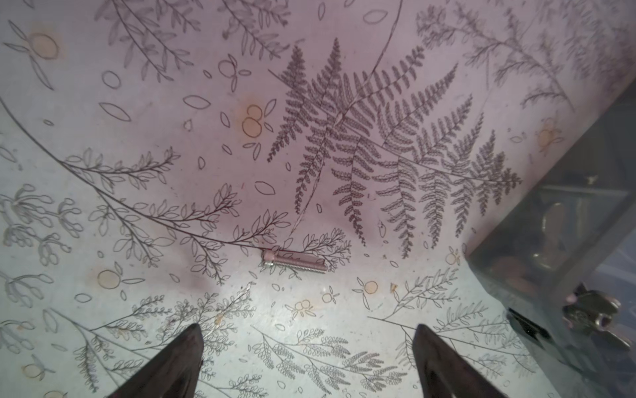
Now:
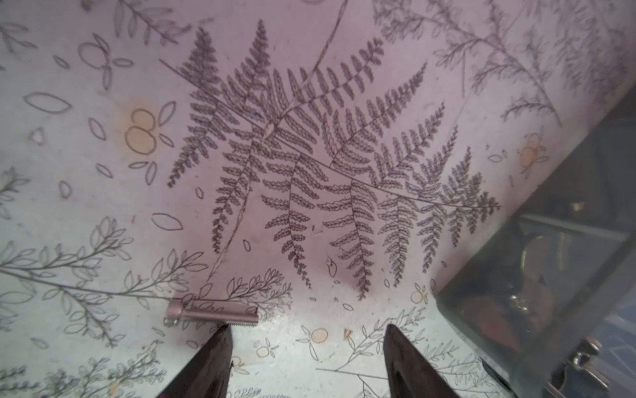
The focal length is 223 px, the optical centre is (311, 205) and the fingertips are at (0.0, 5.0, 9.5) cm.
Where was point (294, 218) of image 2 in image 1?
[354, 187]
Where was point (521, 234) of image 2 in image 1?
[541, 203]
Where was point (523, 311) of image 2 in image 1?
[545, 268]
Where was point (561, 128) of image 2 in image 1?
[574, 113]
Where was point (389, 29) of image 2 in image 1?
[428, 39]
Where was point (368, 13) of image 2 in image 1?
[413, 28]
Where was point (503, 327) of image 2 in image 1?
[528, 283]
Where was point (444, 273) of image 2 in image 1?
[474, 238]
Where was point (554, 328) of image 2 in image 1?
[569, 265]
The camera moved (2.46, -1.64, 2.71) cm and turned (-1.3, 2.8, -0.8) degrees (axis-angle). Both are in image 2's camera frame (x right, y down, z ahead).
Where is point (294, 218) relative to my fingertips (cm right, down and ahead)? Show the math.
Match in image 1: (354, 187)
Lens distortion: small
Without the rotation = (354, 187) rotated by (1.3, -2.8, 0.8) degrees = (343, 183)
Shift in x = 343 - 294 = 49 px
Pixels from centre = 343 - 311 = 32 px
Depth = (focal length * move right - pixels from centre * move ahead) / shift = (223 * 2.46 - 32 * 2.71) / 49 = (548.58 - 86.72) / 49 = 461.86 / 49 = 9.4 cm
Right of the camera = (x - centre x) * depth / focal length = (294 - 311) * 9.4 / 223 = -0.7 cm
Down from the camera = (y - centre y) * depth / focal length = (218 - 205) * 9.4 / 223 = 0.5 cm
Offset = (right, down, depth) - fingertips = (-0.7, 0.5, 9.4) - (0.0, 5.0, 9.5) = (-0.7, -4.5, -0.1) cm
Is that point where the fingertips would close? no
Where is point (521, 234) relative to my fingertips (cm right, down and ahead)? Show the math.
Match in image 1: (541, 203)
Lens distortion: small
Without the rotation = (541, 203) rotated by (1.3, -2.8, 0.8) degrees = (520, 201)
Shift in y = 201 - 234 = -33 px
Pixels from centre = 201 - 205 = -4 px
Depth = (focal length * move down - pixels from centre * move ahead) / shift = (223 * (-1.64) - (-4) * 2.71) / (-33) = (-365.72 - (-10.84)) / (-33) = -354.88 / (-33) = 10.8 cm
Right of the camera = (x - centre x) * depth / focal length = (521 - 311) * 10.8 / 223 = 10.2 cm
Down from the camera = (y - centre y) * depth / focal length = (234 - 205) * 10.8 / 223 = 1.4 cm
Offset = (right, down, depth) - fingertips = (10.2, 1.4, 10.8) - (0.0, 5.0, 9.5) = (10.2, -3.6, 1.3) cm
Is that point where the fingertips would close? no
